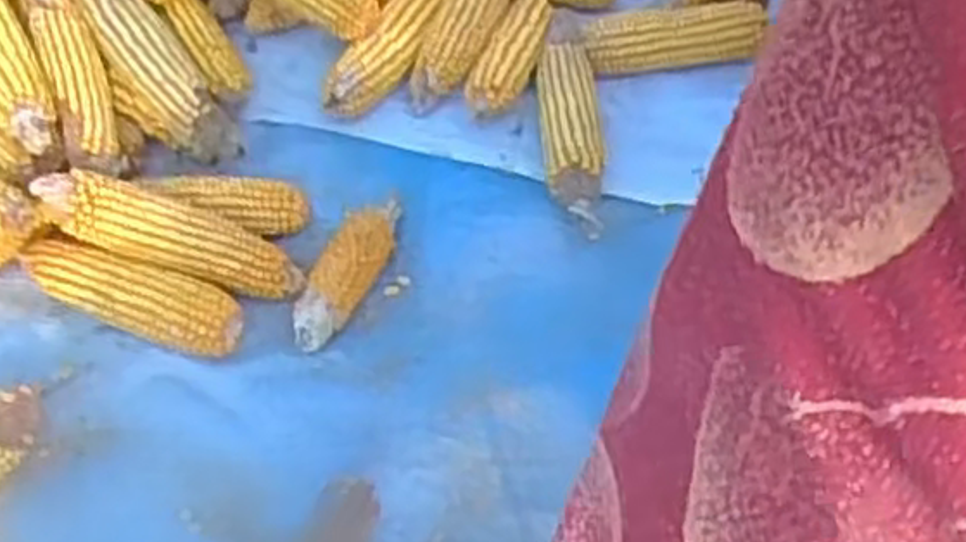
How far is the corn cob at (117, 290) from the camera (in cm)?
82.4
